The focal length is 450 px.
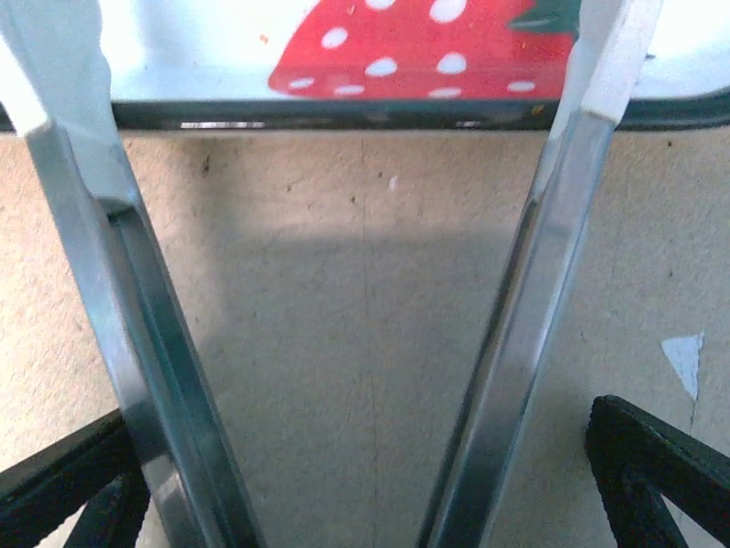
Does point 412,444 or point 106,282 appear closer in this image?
point 106,282

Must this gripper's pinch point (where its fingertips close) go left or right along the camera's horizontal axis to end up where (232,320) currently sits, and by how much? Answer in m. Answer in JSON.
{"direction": "left", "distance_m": 0.032}

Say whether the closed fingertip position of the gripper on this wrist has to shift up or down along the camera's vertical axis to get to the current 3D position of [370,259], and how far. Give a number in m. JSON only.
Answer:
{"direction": "up", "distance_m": 0.035}

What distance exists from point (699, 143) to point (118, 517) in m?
0.15

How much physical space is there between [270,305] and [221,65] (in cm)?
5.9

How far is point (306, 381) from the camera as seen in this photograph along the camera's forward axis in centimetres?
10.0

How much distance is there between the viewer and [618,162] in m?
0.10

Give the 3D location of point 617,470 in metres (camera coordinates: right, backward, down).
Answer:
(0.048, -0.084, 0.038)

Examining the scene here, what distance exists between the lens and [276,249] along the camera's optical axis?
10.5 cm

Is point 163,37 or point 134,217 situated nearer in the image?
point 134,217

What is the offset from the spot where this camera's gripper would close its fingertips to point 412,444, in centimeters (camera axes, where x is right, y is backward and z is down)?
(0.9, -0.2, 0.5)

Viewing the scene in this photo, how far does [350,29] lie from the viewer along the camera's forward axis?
0.11 metres

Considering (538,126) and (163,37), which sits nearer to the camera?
(538,126)

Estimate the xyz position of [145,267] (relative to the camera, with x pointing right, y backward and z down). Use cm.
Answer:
(-4.0, -8.1, -0.1)

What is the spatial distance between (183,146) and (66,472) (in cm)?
7.3

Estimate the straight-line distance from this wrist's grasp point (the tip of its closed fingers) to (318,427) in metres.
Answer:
0.01

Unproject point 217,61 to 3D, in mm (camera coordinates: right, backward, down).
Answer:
(-36, -108, -51)

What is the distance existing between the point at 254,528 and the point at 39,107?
3.46 inches

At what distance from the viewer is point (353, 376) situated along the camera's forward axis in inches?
3.94

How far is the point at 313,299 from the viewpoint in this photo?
103mm

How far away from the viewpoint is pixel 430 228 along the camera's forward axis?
0.341 ft

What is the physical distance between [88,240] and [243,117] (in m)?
0.04

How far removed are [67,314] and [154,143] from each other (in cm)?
4.6

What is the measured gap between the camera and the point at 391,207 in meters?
0.10

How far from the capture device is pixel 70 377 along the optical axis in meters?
0.10
